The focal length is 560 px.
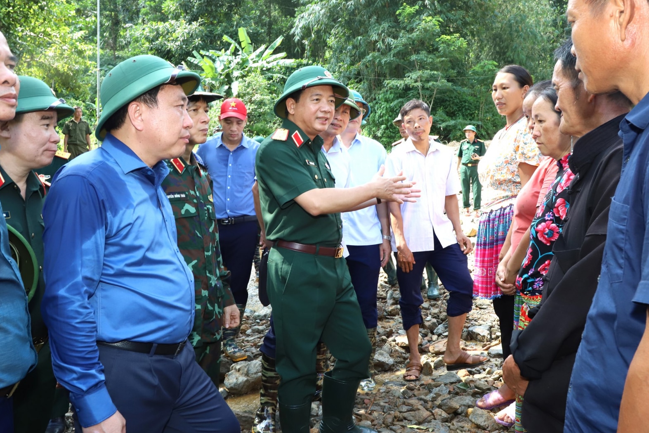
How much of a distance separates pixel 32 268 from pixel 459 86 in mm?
20382

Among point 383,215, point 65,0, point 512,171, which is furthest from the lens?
point 65,0

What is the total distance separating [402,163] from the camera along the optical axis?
4946mm

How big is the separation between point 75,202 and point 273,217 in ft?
5.01

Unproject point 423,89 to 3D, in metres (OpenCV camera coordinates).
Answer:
(3.71, -4.75, 20.69)

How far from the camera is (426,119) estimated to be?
4.94 m

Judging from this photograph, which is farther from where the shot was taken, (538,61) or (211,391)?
(538,61)

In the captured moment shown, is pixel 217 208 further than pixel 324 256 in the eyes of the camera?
Yes

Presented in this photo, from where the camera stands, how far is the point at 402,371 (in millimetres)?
4792

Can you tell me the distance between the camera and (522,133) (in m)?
3.96

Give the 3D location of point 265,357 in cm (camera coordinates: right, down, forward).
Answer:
(-41, 98, 389)

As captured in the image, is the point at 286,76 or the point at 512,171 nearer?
the point at 512,171

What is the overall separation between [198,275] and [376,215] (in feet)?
6.51

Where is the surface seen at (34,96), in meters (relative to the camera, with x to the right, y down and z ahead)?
(-1.63, -0.68, 3.14)

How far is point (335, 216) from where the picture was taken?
345cm

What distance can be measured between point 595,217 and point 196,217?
2113mm

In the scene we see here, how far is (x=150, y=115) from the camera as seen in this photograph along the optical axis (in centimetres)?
226

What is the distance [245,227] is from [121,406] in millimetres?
3509

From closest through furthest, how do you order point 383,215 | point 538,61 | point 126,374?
1. point 126,374
2. point 383,215
3. point 538,61

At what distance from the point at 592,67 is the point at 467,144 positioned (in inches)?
468

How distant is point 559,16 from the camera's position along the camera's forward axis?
2343 cm

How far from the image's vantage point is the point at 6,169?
300 centimetres

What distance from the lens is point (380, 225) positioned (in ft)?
15.3
